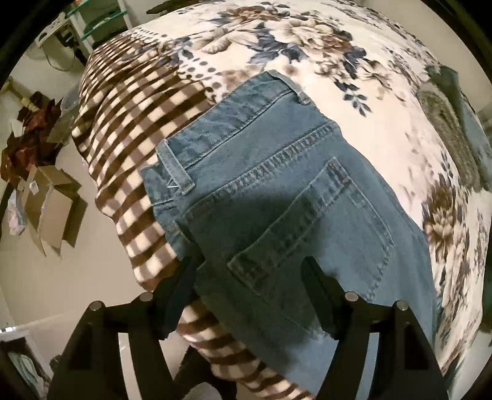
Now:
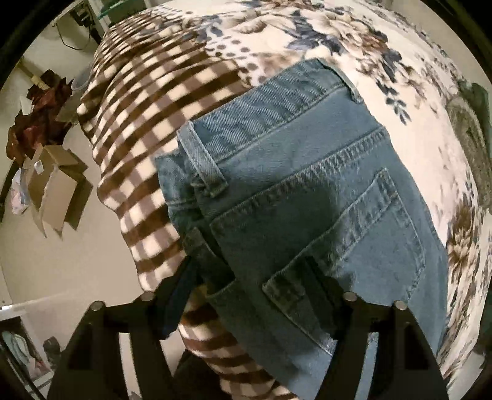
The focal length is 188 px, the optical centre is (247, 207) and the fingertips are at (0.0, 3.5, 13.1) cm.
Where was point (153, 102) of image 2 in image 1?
[137, 124]
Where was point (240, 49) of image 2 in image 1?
[207, 70]
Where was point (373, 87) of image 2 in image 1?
[331, 86]
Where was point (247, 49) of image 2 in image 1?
[213, 69]
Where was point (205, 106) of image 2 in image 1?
[179, 124]
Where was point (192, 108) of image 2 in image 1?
[168, 127]
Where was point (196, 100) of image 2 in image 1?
[171, 119]
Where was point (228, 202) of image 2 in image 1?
[196, 198]
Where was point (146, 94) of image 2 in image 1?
[131, 117]
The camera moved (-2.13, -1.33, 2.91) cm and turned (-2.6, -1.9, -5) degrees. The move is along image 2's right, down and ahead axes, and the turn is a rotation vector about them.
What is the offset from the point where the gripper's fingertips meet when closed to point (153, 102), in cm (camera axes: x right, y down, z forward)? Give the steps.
Same point in image 1: (137, 124)
Lens distortion: too large to triangulate
Depth by eye ≈ 14.0 cm
Right of the camera ≈ -8.8 cm
Down from the camera ≈ -9.8 cm
Offset = (right, down, depth) − fingertips = (-8.8, -9.8, 14.0) − (0.0, 3.5, 13.1) = (-8.8, -13.3, 0.9) cm
Would closing now pinch that exact spot? no
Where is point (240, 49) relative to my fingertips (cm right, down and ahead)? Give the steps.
Same point in image 1: (207, 70)
Lens distortion: too large to triangulate
Depth by eye ≈ 14.9 cm
Right of the camera ≈ -0.8 cm
Down from the camera ≈ -17.0 cm
Offset = (right, down, depth) − fingertips = (-0.8, -17.0, 14.9) − (0.0, 3.5, 13.1) = (-0.8, -20.5, 1.8) cm
Would closing now pinch that exact spot? no
